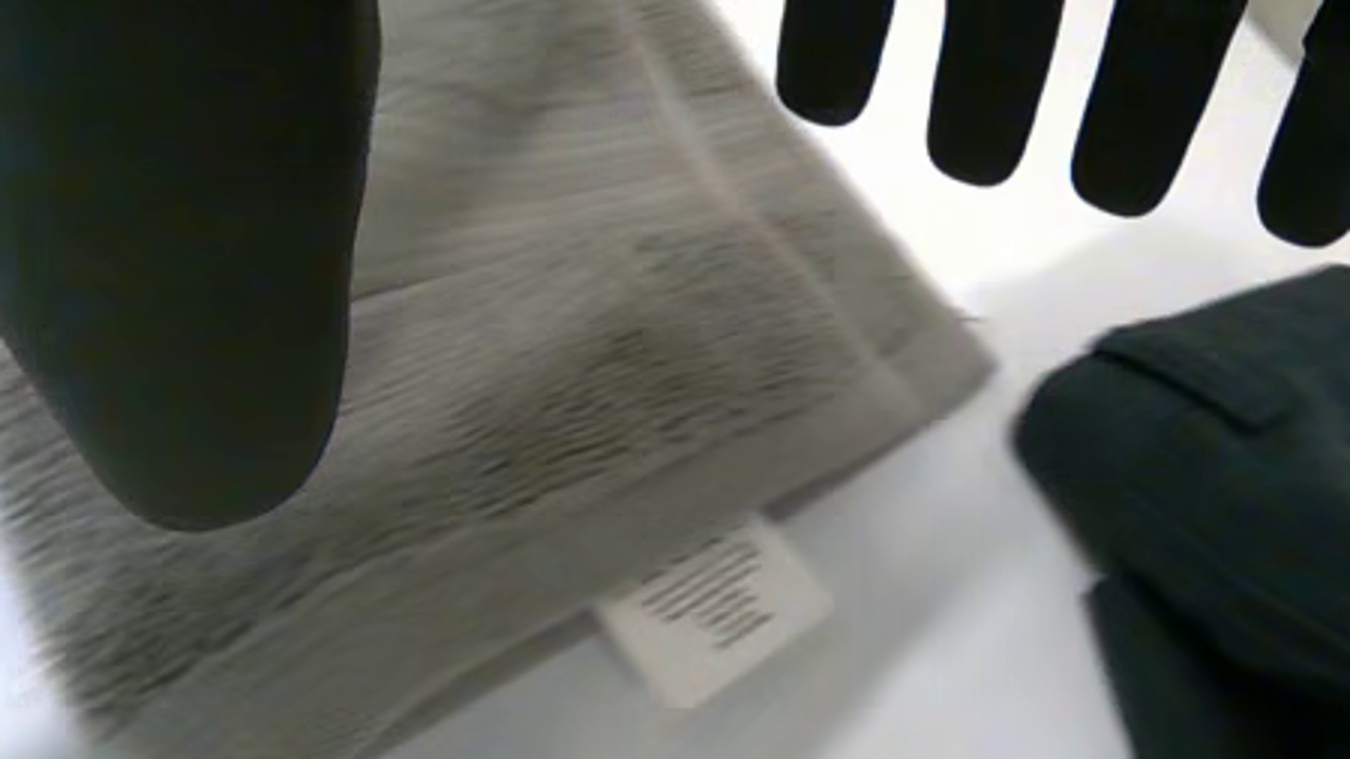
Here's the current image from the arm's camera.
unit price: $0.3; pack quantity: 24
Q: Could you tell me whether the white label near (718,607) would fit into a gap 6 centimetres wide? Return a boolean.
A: true
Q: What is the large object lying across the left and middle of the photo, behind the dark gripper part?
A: A grey towel or cloth
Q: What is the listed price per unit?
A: $0.3 per unit
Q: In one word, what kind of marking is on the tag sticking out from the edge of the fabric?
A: Text
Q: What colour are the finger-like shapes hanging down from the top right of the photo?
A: They are black.
